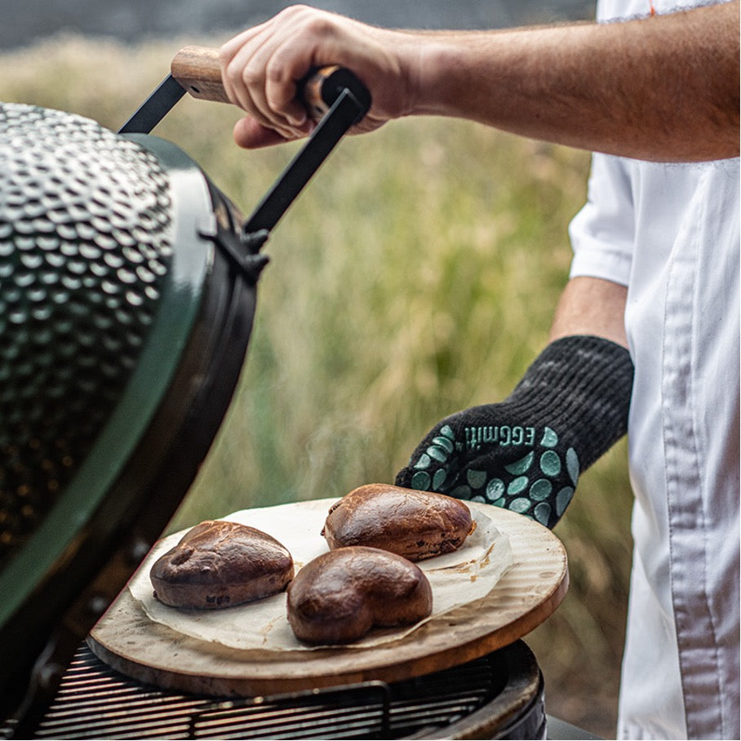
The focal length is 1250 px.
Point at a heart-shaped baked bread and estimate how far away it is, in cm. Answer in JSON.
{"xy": [221, 567], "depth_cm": 92.6}
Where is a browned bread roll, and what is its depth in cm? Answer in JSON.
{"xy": [398, 521], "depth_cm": 98.2}
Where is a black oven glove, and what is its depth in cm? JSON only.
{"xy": [531, 432], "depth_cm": 112.4}
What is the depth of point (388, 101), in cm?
84.9
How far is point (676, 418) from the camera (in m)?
1.161
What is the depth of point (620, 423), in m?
1.238
